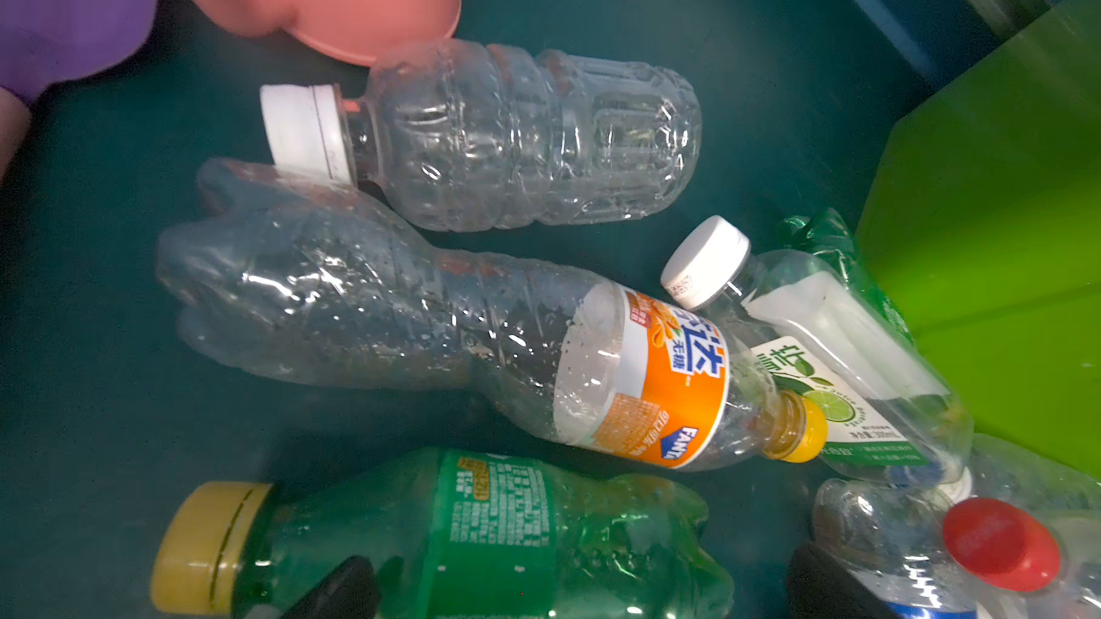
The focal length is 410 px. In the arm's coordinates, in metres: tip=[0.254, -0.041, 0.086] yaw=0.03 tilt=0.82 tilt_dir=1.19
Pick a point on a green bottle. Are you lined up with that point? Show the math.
Green bottle: at (531, 564)
Spot straight below the gripper: (541, 551)
Gap right in the picture ~ -0.003 m
Gap up in the picture ~ -0.003 m
Picture right, in the arm's axes = (cos(yaw), sin(yaw)) = (cos(0.03), sin(0.03)) = (1.000, 0.030)
Picture up, in the arm's axes = (-sin(yaw), cos(yaw)) = (-0.030, 1.000)
Move = gap right * picture right + gap up * picture up = -0.003 * (1.000, 0.030) + (-0.003) * (-0.030, 1.000) = (-0.003, -0.003) m
Target = tip + move = (0.254, -0.041) + (-0.003, -0.003) = (0.251, -0.044) m
Distance to move = sqrt((-0.003)**2 + (-0.003)**2) = 0.004 m
Lined up (within 0.02 m)? 0.004 < 0.02, so yes
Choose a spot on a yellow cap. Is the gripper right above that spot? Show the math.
Yellow cap: at (196, 564)
Spot straight below the gripper: (541, 551)
Gap right in the picture ~ -0.080 m
Gap up in the picture ~ 0.001 m
Picture right, in the arm's axes = (cos(yaw), sin(yaw)) = (cos(0.03), sin(0.03)) = (1.000, 0.030)
Picture up, in the arm's axes = (-sin(yaw), cos(yaw)) = (-0.030, 1.000)
Move = gap right * picture right + gap up * picture up = -0.080 * (1.000, 0.030) + 0.001 * (-0.030, 1.000) = (-0.080, -0.001) m
Target = tip + move = (0.254, -0.041) + (-0.080, -0.001) = (0.174, -0.042) m
Distance to move = sqrt((-0.080)**2 + (-0.001)**2) = 0.080 m
Lined up (within 0.02 m)? 0.080 >= 0.02, so no
